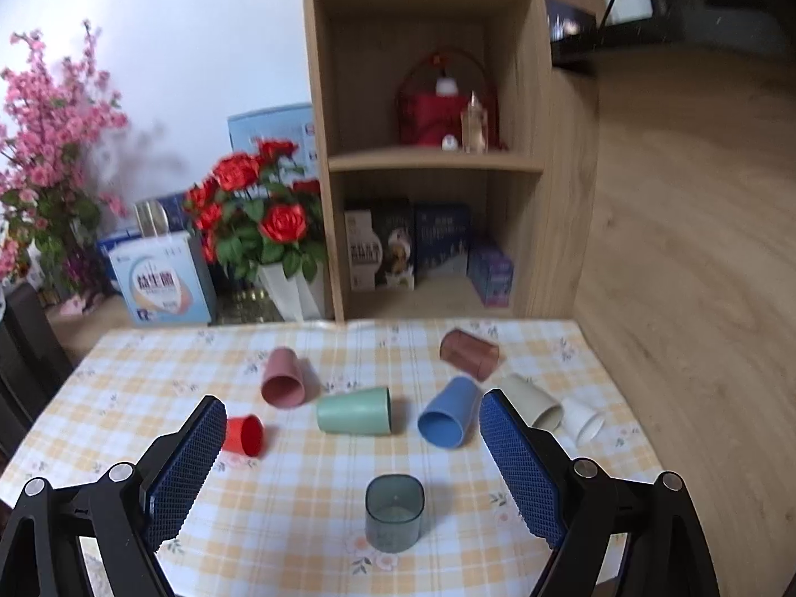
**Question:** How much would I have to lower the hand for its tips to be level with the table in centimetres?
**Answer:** 32.2

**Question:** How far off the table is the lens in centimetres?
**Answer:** 41.9

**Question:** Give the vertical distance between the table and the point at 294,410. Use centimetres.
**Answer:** 0.0

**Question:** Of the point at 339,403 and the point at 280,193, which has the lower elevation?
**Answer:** point at 339,403

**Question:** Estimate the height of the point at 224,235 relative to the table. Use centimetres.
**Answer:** 24.4

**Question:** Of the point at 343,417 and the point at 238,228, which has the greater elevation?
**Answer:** point at 238,228

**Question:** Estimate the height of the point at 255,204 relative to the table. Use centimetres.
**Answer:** 29.7

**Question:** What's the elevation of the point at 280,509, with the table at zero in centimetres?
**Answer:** 0.0

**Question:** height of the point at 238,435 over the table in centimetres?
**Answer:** 5.7

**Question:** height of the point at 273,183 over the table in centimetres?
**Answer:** 32.6

